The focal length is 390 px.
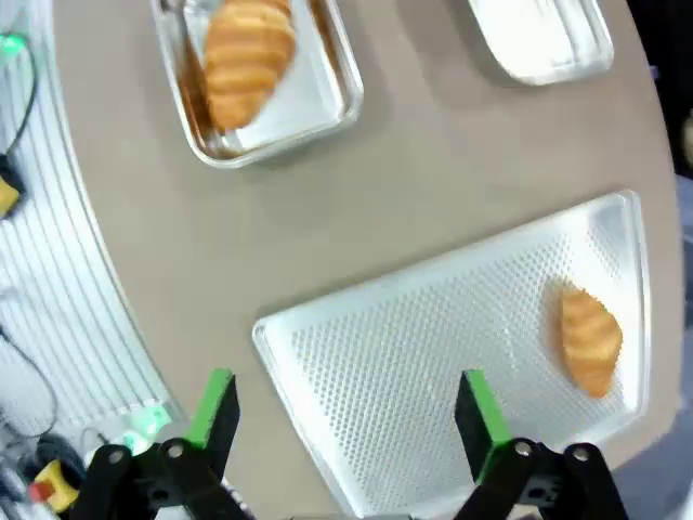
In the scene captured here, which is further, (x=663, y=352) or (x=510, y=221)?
(x=663, y=352)

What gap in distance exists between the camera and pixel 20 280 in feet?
1.514

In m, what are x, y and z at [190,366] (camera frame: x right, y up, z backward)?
(-0.153, -0.097, -0.354)

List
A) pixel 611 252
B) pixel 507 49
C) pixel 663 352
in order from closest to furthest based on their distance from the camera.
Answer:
pixel 507 49 → pixel 611 252 → pixel 663 352

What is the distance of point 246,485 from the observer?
391 mm

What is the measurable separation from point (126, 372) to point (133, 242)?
27.9 centimetres

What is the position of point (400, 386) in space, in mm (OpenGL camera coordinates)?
(51, -115, -366)

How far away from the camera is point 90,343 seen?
1.600 feet

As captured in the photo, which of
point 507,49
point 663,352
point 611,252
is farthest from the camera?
point 663,352

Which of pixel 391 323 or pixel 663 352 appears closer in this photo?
pixel 391 323

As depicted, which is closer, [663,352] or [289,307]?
[289,307]

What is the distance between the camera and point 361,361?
14.10 inches

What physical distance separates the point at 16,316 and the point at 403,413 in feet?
1.999

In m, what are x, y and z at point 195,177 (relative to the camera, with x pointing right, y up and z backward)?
(-0.131, 0.078, -0.315)

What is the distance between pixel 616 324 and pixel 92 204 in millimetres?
521

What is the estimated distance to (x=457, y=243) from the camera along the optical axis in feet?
1.108

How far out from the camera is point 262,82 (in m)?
0.276

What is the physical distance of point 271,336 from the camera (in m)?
0.348

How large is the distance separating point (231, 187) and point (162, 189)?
0.210 ft

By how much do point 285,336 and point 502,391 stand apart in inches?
9.06

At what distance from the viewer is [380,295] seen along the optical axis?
343 mm

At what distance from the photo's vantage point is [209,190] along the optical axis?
318 millimetres

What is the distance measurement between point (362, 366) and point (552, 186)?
248 mm
